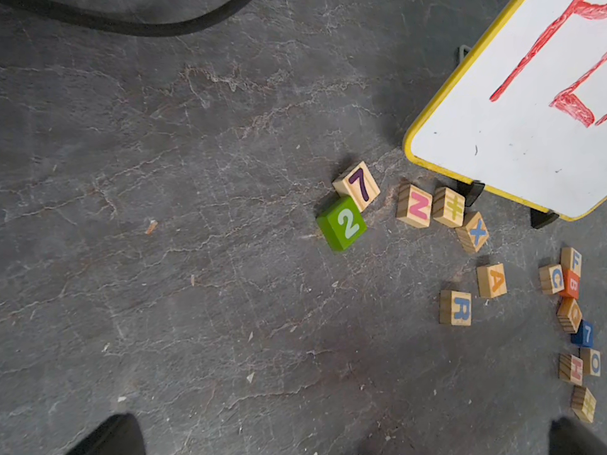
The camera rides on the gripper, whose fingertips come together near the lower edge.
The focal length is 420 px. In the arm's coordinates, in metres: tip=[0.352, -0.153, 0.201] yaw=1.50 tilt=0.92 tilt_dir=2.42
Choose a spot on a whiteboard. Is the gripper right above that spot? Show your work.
Whiteboard: at (602, 52)
Going straight down, the gripper lands at: (134, 357)
Offset right in the picture ≈ 0.301 m
Offset up in the picture ≈ 0.217 m
Picture right, in the arm's axes = (cos(yaw), sin(yaw)) = (cos(1.50), sin(1.50)) = (0.071, 0.997)
Picture up, in the arm's axes = (-sin(yaw), cos(yaw)) = (-0.997, 0.071)
Move = offset right × picture right + offset up × picture up = 0.301 × (0.071, 0.997) + 0.217 × (-0.997, 0.071) = (-0.195, 0.316) m
Goal = tip + move = (0.352, -0.153) + (-0.195, 0.316) = (0.157, 0.163) m
Length of the move = √((-0.195)² + 0.316²) = 0.371 m
Lined up (within 0.02 m)? 0.371 ≥ 0.02, so no
